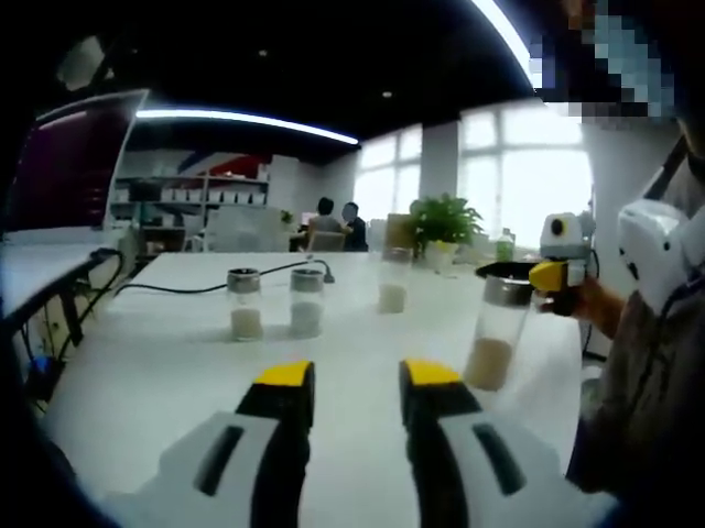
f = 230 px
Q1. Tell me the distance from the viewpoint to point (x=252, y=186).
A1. The depth is 4.483 m.

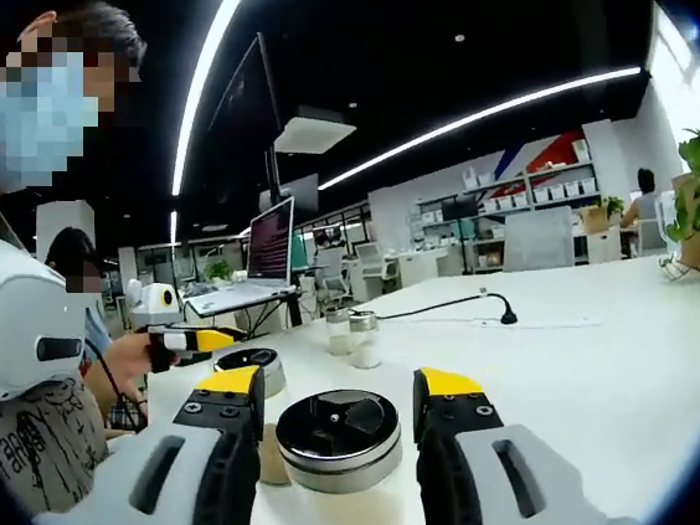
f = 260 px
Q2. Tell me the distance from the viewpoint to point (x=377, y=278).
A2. The depth is 3.949 m.

